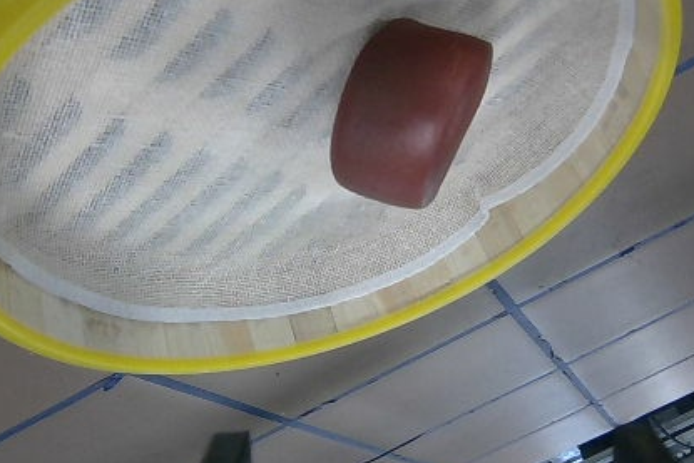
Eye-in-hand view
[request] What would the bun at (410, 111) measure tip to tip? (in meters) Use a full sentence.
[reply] The object referred to as the bun at (410, 111) is roughly 0.063 meters long.
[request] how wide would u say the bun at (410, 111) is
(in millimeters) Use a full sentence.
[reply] From the image, the width of the bun at (410, 111) is estimated at 42 millimeters.
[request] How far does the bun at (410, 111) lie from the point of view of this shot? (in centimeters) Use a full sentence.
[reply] The depth of the bun at (410, 111) is 24.2 centimeters.
